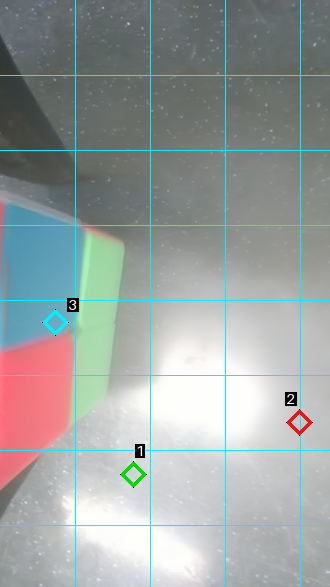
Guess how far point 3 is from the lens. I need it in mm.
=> That's 64mm.
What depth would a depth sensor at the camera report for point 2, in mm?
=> It's 83mm away.
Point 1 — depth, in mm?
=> Looks like 95mm.
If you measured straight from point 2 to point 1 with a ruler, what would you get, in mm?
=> roughly 53mm
